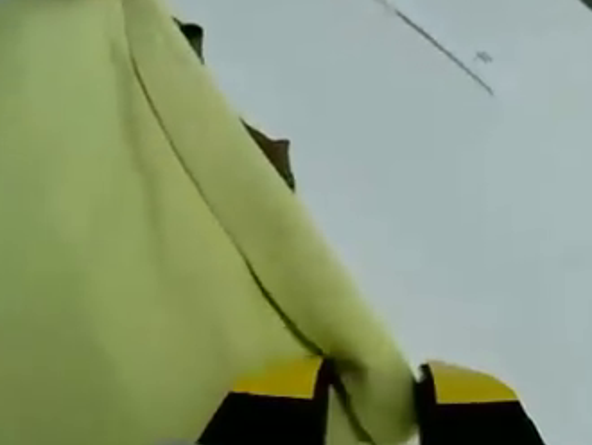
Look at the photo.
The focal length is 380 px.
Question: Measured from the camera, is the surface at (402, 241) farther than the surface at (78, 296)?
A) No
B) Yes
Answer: B

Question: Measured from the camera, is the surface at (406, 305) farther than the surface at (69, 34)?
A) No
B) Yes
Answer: A

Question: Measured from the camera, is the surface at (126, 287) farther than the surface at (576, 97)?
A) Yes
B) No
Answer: B

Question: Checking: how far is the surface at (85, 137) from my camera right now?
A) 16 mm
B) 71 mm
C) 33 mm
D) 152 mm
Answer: D

